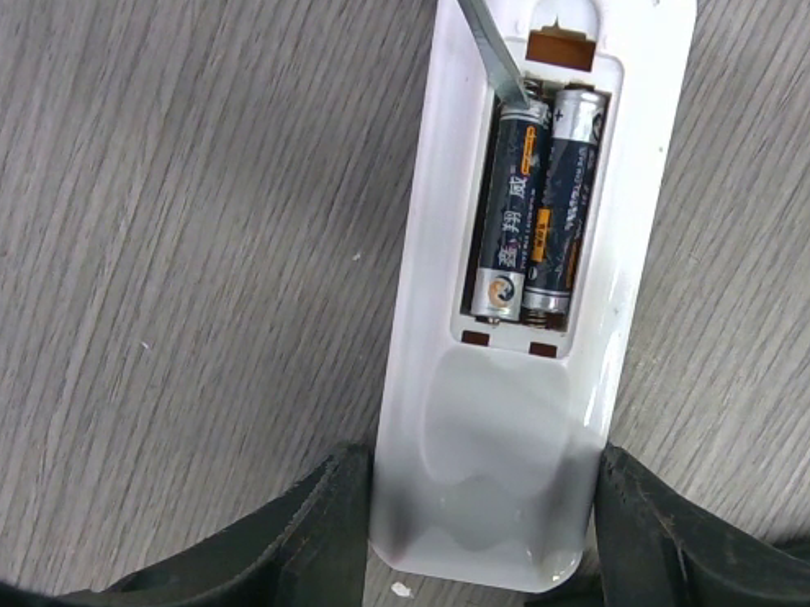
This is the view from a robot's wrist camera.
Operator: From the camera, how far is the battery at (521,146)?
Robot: 120 mm
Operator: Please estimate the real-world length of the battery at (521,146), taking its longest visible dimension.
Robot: 45 mm
